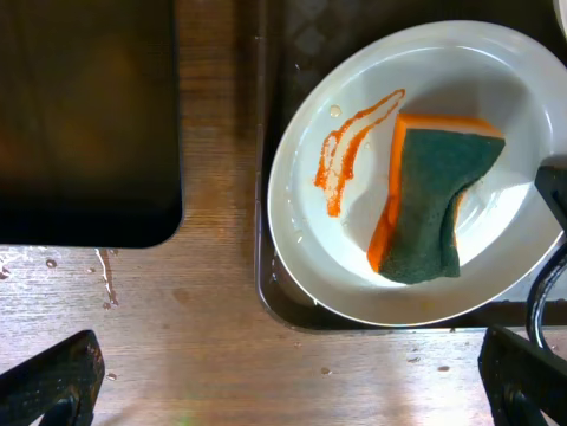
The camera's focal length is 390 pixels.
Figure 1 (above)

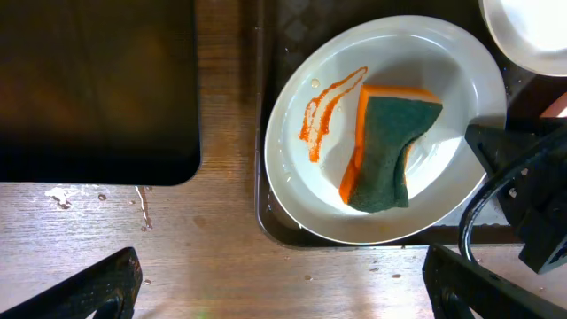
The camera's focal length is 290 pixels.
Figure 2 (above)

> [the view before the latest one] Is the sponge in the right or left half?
Right
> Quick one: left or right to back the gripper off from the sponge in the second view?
Left
